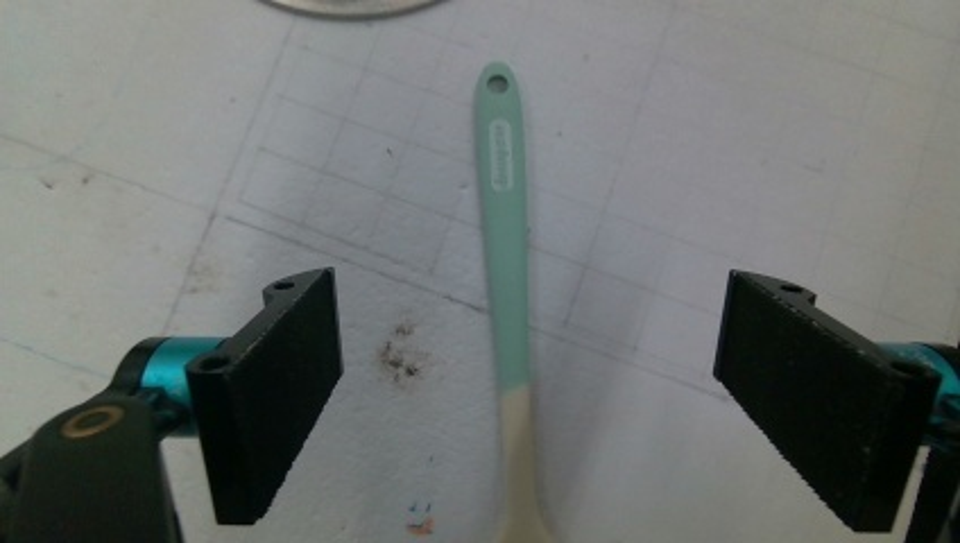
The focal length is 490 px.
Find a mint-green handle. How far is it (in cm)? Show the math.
Pixel: (501, 157)
Opposite edges: (496, 64), (512, 387)
Size in pixels = sqrt((512 - 496)^2 + (387 - 64)^2) = 323 px
Real size: about 10.9 cm
Distance = focal length * real size / size in pixels = 490 * 10.9 / 323 = 16.5 cm
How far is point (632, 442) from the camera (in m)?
0.15
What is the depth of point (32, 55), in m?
0.17
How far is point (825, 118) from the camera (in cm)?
16.5
